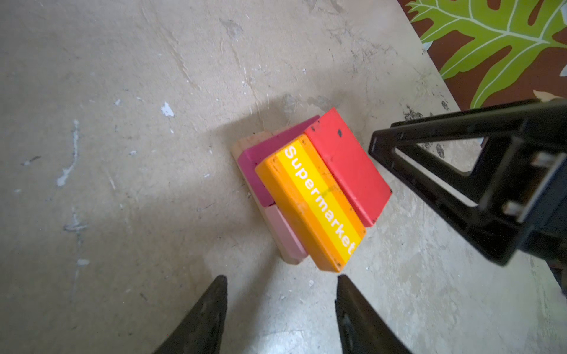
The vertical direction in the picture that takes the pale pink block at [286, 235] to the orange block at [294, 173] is up.
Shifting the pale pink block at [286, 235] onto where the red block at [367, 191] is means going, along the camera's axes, 0.04 m to the right, 0.02 m up and 0.01 m forward.
